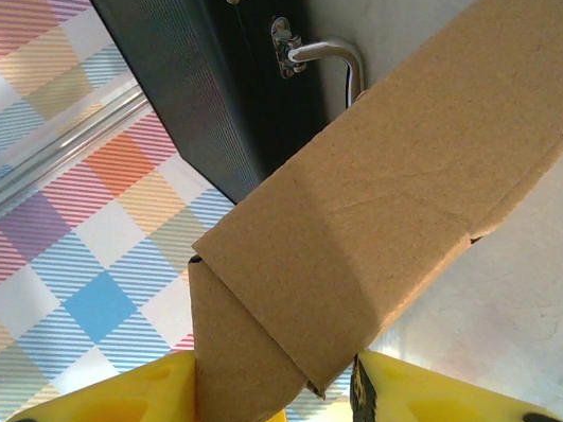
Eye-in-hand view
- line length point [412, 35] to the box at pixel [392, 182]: 12.4 cm
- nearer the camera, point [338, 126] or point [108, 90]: Point [338, 126]
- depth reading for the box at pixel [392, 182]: 9.8 cm
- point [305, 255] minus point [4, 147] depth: -50.8 cm
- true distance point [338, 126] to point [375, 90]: 1.4 cm
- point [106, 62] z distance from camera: 60.1 cm
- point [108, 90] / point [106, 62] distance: 7.8 cm
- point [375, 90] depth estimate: 10.6 cm
